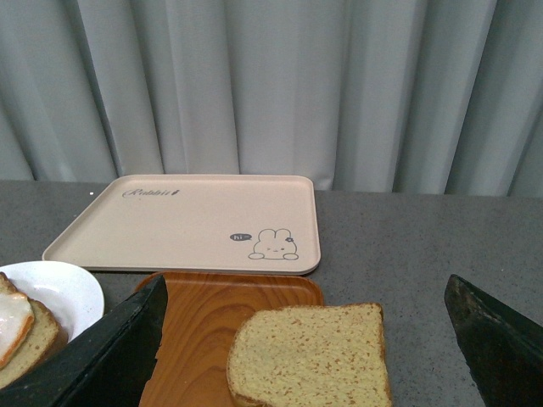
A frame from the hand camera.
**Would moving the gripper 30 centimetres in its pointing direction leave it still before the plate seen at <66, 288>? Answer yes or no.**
No

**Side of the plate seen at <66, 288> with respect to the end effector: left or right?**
left

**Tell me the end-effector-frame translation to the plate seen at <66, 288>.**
Left 24.6 centimetres, down 20.5 centimetres, forward 21.1 centimetres

